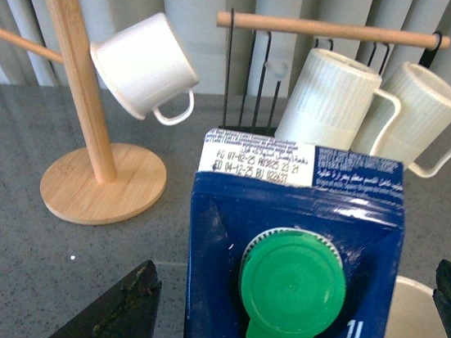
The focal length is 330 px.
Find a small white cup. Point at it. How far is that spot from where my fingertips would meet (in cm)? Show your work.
Where the fingertips would meet: at (290, 265), depth ≈ 10.2 cm
Small white cup: at (147, 64), depth ≈ 26.6 cm
Forward = object depth - fingertip depth = 26.6 - 10.2 = 16.4 cm
Right of the fingertips ≈ -10.2 cm
Down from the fingertips ≈ -13.0 cm
Distance = √(forward² + right² + down²) = √(16.4² + (-10.2)² + (-13.0)²) = 23.3 cm
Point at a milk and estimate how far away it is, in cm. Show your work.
Location: (295, 281)
Edge pixels: (189, 254), (397, 272)
Apparent size = √((397 - 189)² + (272 - 254)²) = 209 px
True size ≈ 6.1 cm
Depth = focal length · true size / apparent size = 330 · 6.1 / 209 = 9.6 cm
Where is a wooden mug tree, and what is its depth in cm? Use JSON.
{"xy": [81, 101], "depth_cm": 28.5}
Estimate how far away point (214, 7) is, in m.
0.45
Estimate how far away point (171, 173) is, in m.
0.39
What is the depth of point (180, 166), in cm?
40.5
